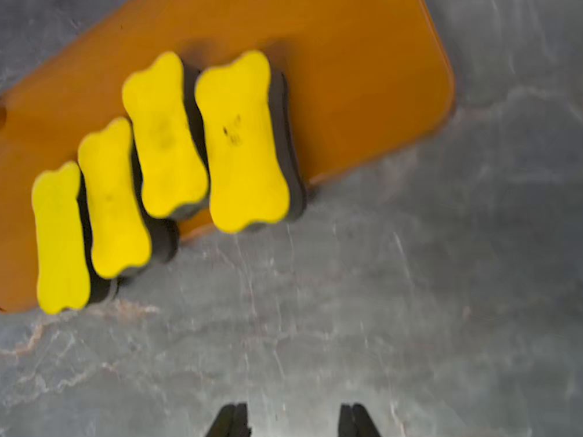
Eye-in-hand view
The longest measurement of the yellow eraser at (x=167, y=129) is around 7.0 cm.
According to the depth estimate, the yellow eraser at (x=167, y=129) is 18.2 cm from the camera.
